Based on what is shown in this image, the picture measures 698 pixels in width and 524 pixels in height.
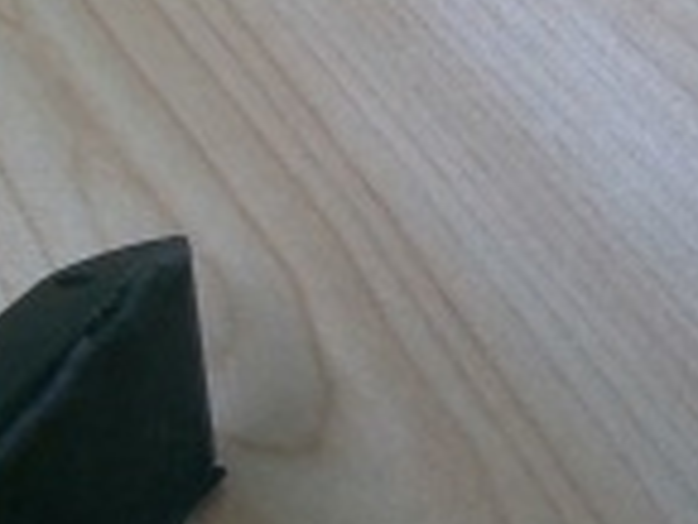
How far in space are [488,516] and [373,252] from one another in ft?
0.10

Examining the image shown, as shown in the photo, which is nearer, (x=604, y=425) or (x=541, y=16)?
(x=604, y=425)

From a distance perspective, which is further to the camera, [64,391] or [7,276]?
[7,276]

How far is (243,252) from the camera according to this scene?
112mm

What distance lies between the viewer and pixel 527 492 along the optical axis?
0.316ft

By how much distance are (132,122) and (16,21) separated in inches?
0.84

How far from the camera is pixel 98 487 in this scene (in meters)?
0.07

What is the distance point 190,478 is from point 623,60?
64mm

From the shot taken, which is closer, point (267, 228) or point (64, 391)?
point (64, 391)

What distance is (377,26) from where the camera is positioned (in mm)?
122

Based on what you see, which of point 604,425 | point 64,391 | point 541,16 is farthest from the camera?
point 541,16

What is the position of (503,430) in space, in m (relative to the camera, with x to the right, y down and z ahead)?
(0.015, 0.016, 0.099)

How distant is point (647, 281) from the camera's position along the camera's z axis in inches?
4.05

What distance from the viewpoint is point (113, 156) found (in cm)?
12.0

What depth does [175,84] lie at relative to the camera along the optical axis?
0.403 feet

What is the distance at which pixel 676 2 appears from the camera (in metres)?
0.12

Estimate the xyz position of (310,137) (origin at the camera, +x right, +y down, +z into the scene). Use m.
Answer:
(-0.004, -0.014, 0.117)

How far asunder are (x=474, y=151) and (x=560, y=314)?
2.1cm

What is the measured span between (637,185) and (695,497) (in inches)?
1.31

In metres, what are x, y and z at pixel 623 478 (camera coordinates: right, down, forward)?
(0.026, 0.020, 0.095)

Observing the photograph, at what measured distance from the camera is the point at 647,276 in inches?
4.06

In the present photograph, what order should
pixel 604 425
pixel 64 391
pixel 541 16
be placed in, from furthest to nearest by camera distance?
1. pixel 541 16
2. pixel 604 425
3. pixel 64 391
